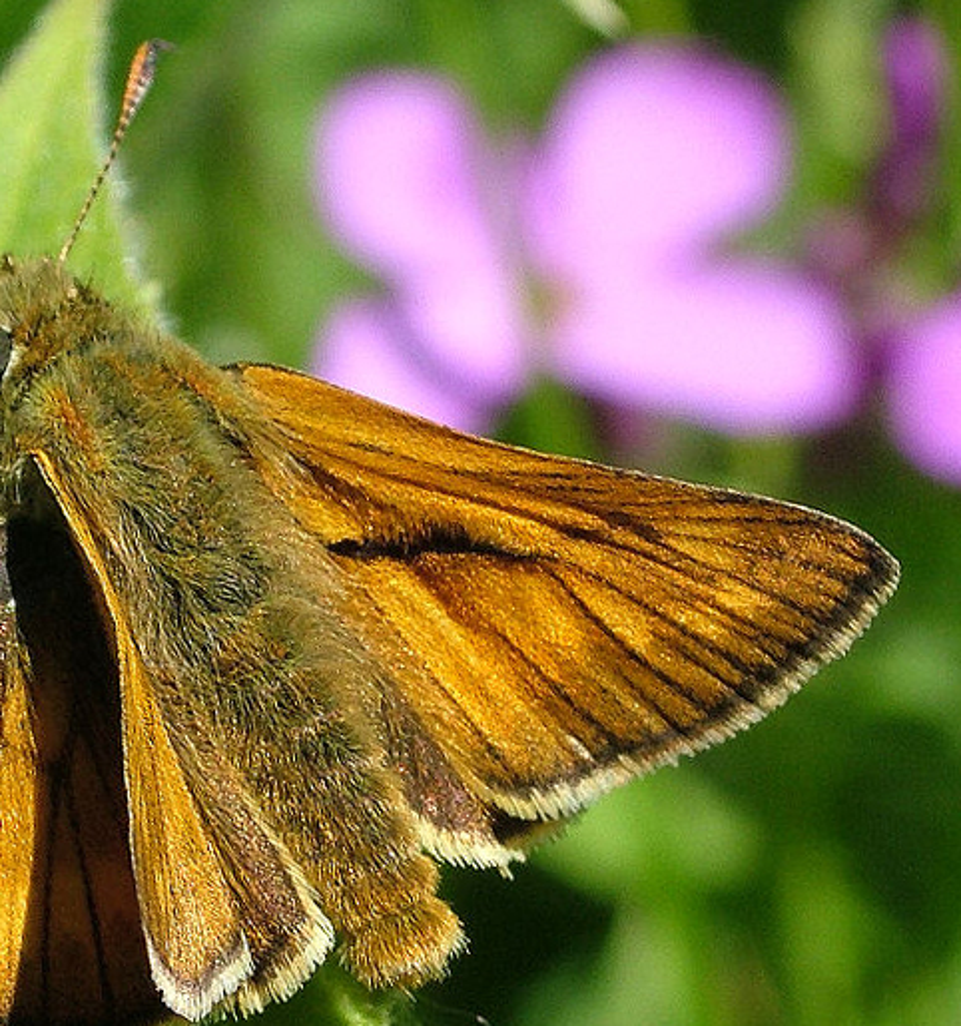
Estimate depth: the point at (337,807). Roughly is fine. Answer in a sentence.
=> The camera is separated from the point at (337,807) by 7 centimeters.
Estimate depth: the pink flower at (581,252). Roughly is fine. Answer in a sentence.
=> The camera is separated from the pink flower at (581,252) by 11 centimeters.
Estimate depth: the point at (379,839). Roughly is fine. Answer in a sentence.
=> The camera is separated from the point at (379,839) by 7 centimeters.
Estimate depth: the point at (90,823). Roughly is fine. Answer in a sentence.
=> The camera is separated from the point at (90,823) by 7 centimeters.
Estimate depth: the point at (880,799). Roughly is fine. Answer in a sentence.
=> The camera is separated from the point at (880,799) by 11 centimeters.
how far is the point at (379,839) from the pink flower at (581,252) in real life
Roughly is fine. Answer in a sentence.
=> distance from the pink flower at (581,252) to the point at (379,839) is roughly 5 centimeters
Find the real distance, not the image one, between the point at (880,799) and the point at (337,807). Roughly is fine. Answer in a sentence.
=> Measured point to point, the point at (880,799) and the point at (337,807) are 4 centimeters apart.
